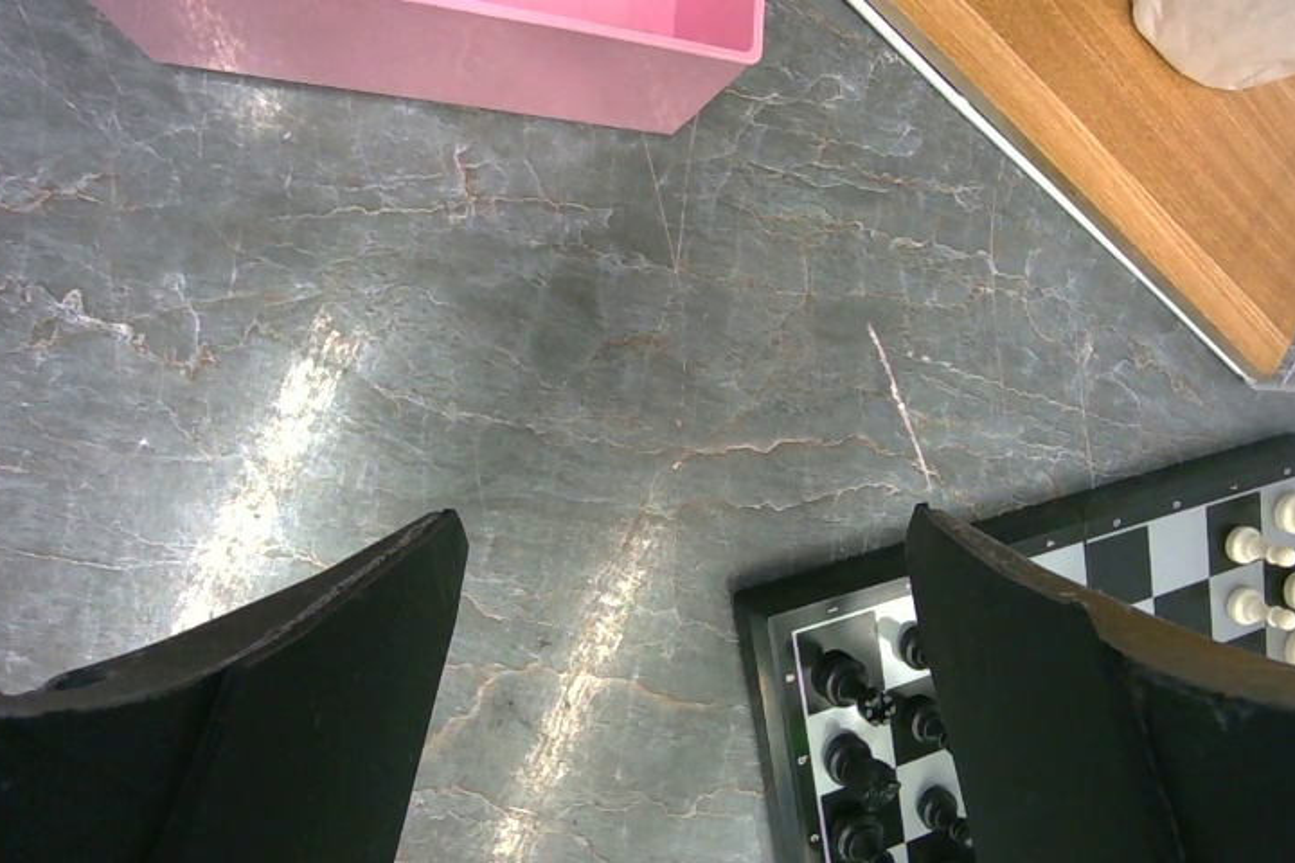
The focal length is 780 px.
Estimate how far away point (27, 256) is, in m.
0.205
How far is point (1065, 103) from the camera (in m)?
0.285
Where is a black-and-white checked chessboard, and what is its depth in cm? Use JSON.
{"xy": [1128, 538], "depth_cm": 31.2}
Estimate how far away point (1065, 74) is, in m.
0.283
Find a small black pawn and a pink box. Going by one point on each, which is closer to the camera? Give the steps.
Small black pawn: at (853, 768), depth: about 27.4 cm
Pink box: at (626, 63), depth: about 19.0 cm
Comparison: 19.0 < 27.4
Closer to the camera: pink box
